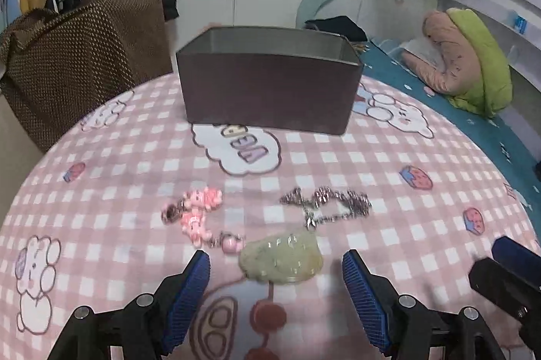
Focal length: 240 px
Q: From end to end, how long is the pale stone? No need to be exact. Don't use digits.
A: Four centimetres.
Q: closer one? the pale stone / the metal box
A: The pale stone.
